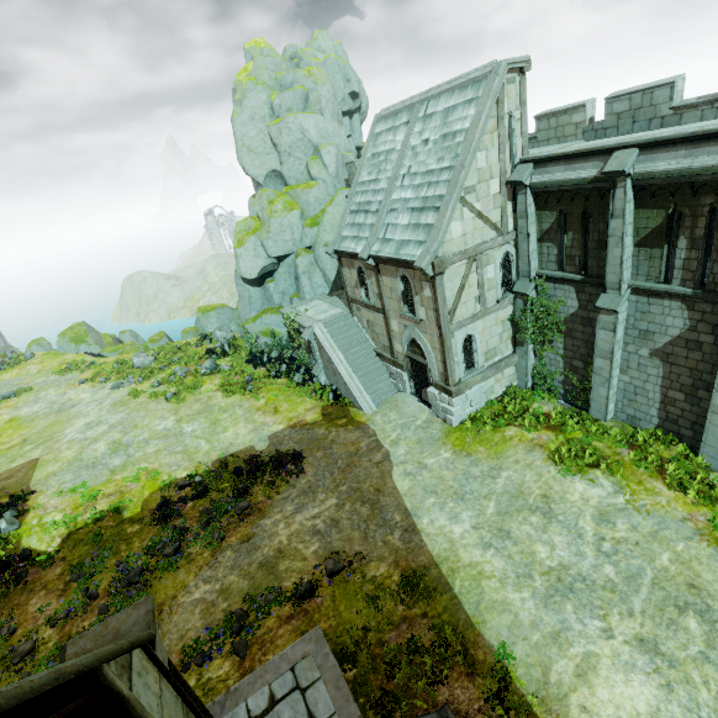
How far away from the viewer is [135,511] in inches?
679

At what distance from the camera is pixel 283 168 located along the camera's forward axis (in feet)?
91.1

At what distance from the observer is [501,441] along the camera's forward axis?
53.5ft

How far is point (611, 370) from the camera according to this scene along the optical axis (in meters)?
14.8

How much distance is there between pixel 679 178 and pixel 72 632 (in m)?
23.4

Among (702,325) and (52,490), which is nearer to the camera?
(702,325)

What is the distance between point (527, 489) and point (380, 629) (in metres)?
6.84

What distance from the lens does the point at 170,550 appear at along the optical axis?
1488cm

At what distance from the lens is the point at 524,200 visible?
15.5m

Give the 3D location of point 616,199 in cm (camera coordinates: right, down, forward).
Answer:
(825, -514, 1267)

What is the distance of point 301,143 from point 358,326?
45.5ft

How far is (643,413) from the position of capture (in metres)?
14.8

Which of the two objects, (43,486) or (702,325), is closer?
(702,325)

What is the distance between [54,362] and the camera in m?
36.9

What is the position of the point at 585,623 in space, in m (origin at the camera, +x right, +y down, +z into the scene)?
(5.67, 6.63, 10.11)

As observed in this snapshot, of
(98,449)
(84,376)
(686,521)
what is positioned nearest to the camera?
(686,521)

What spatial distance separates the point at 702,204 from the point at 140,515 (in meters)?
23.0

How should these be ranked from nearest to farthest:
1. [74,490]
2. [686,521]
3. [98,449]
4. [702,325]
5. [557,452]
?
[686,521] < [702,325] < [557,452] < [74,490] < [98,449]

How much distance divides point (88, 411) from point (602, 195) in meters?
29.7

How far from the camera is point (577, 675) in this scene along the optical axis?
919cm

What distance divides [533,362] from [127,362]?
2995 centimetres

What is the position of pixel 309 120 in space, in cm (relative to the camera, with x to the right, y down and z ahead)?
(-341, -1625, 2649)
